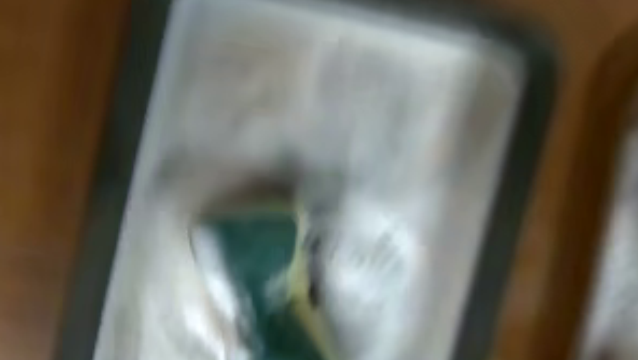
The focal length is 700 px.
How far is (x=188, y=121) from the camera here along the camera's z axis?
0.345 m

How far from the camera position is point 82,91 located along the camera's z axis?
0.352 m

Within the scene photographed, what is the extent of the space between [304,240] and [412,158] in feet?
0.216

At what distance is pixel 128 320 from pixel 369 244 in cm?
12.6

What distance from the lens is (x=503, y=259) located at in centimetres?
33.5

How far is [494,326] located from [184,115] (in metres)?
0.184

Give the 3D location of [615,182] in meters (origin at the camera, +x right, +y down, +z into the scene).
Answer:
(0.144, 0.001, 0.335)

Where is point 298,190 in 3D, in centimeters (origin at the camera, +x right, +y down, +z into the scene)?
(-1.0, 0.6, 34.2)

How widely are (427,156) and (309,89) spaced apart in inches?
2.59

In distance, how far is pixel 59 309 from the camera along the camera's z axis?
35.3 centimetres

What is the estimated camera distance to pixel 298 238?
12.36 inches

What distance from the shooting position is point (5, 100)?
0.354 metres

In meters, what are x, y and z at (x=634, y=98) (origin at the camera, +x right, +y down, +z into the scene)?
(0.152, -0.039, 0.335)

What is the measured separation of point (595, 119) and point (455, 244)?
9.1 cm

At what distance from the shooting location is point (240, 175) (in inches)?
13.54

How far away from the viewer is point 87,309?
33.9 cm

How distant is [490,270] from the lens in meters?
0.335

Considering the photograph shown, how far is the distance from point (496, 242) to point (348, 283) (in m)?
0.075
